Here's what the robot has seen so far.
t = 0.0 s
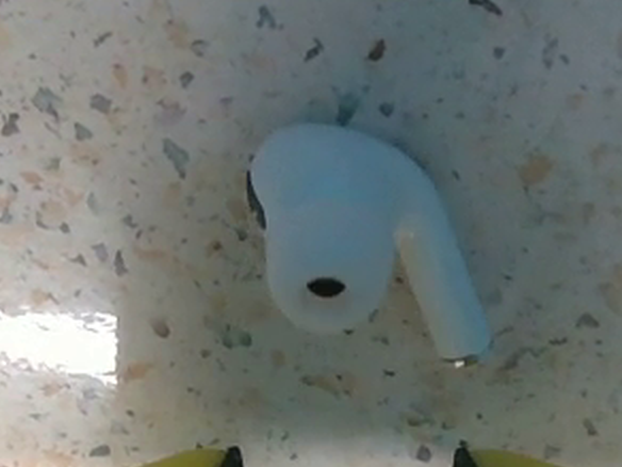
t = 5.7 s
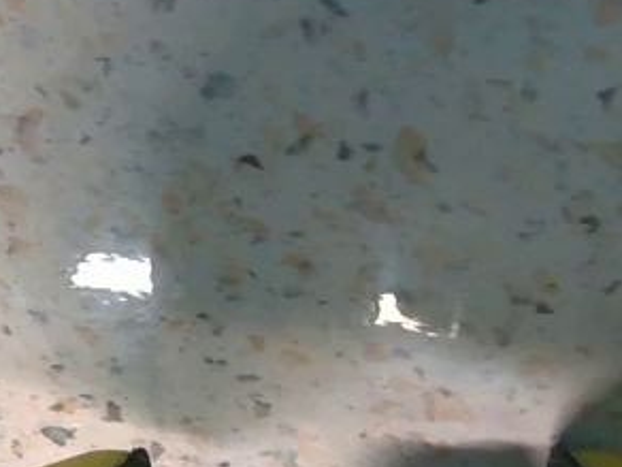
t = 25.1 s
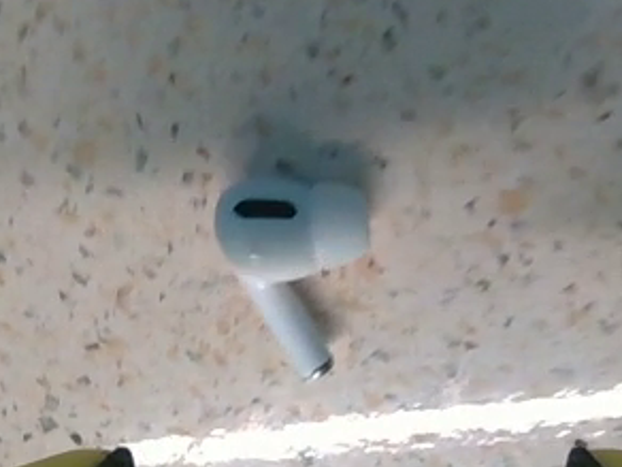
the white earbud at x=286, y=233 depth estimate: 4.7 inches
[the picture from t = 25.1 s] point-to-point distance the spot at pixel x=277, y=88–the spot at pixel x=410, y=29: 0.8 inches
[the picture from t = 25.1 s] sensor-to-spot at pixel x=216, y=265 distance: 5.3 inches
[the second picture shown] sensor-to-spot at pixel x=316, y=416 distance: 3.8 inches
